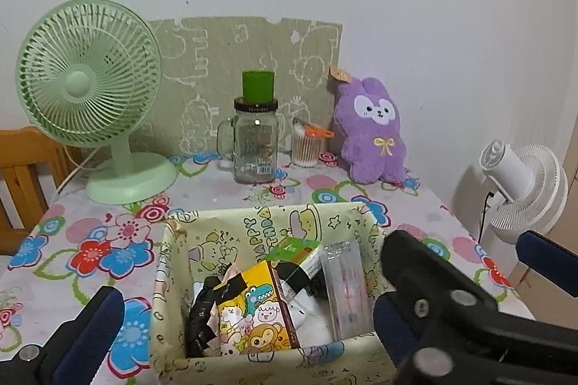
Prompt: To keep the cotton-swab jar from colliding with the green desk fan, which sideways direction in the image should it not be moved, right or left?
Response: Left

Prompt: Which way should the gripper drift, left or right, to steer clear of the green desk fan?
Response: Right

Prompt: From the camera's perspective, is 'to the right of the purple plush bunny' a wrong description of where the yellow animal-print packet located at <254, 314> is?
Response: Yes

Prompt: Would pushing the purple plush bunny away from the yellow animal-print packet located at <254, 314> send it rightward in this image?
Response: Yes

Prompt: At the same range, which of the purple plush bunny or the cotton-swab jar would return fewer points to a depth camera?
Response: The cotton-swab jar

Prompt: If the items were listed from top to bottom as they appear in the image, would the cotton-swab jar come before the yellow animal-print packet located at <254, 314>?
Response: Yes

